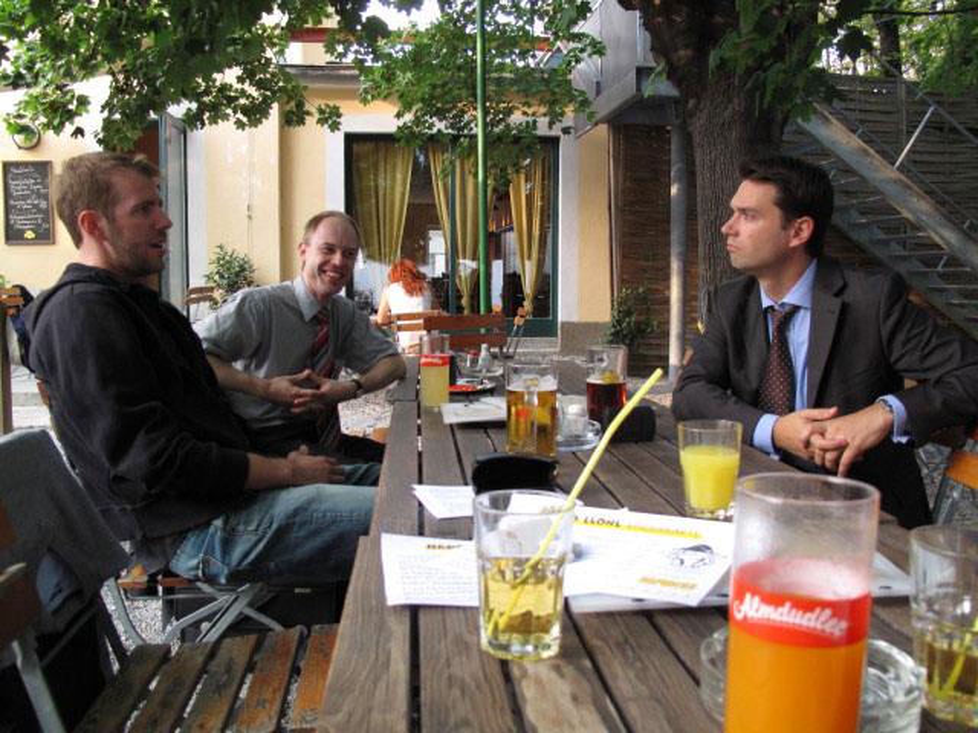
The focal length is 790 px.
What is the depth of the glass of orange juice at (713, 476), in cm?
149.4
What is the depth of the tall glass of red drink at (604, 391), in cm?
228.5
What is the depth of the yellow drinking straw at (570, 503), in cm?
93.7
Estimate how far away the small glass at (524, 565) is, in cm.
94.0
